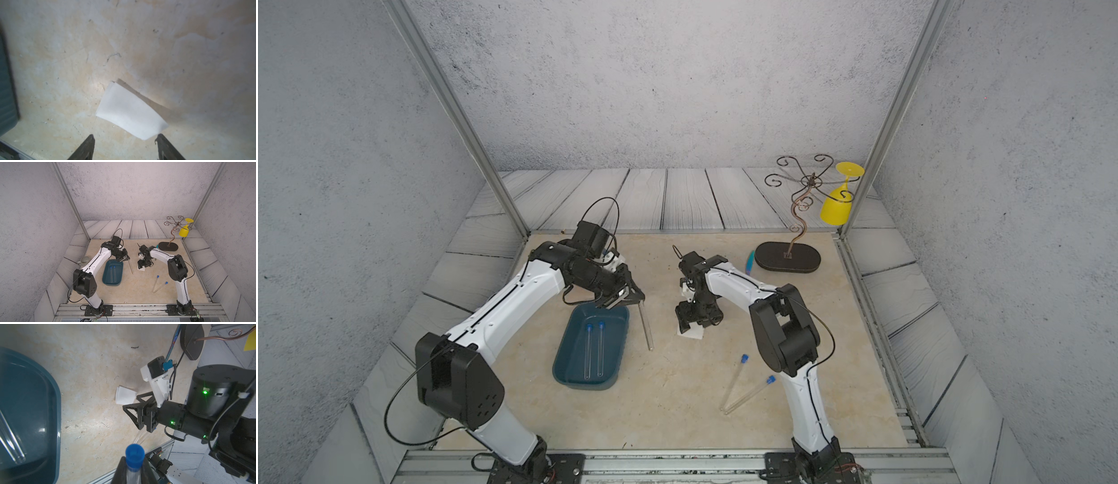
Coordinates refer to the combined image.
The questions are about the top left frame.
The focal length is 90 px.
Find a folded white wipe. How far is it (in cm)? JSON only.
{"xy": [130, 112], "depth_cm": 11.8}
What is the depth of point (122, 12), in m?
0.080
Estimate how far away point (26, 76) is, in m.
0.146
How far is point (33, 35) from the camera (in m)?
0.113
